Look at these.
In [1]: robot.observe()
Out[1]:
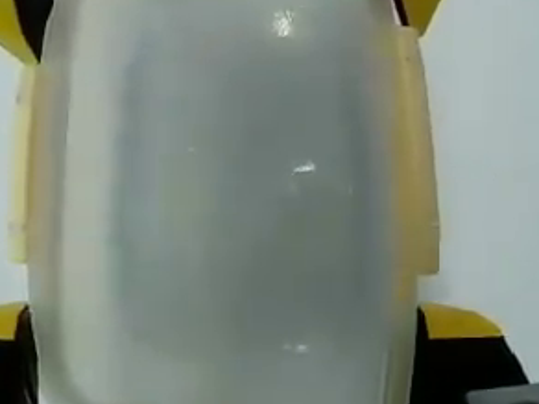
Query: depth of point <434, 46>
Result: Roughly 16.0 centimetres.
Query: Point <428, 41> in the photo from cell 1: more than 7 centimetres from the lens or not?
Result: Yes.
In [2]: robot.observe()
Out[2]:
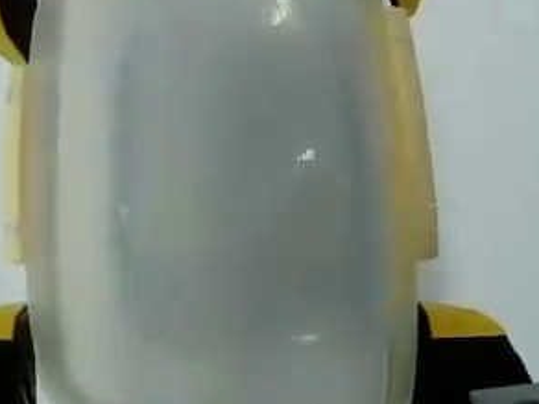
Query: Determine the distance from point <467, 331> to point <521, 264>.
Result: Roughly 8.6 centimetres.
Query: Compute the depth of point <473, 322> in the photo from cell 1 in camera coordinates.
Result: Roughly 9.2 centimetres.
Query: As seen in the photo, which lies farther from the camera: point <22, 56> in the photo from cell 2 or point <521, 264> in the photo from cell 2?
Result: Point <521, 264> in the photo from cell 2.
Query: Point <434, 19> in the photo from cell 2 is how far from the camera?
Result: Roughly 15.4 centimetres.
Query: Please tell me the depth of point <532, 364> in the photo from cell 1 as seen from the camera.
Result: Roughly 14.8 centimetres.
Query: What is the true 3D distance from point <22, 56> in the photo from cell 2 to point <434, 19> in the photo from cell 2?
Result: Roughly 17.0 centimetres.
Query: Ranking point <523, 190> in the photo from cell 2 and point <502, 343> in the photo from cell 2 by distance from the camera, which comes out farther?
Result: Point <523, 190> in the photo from cell 2.
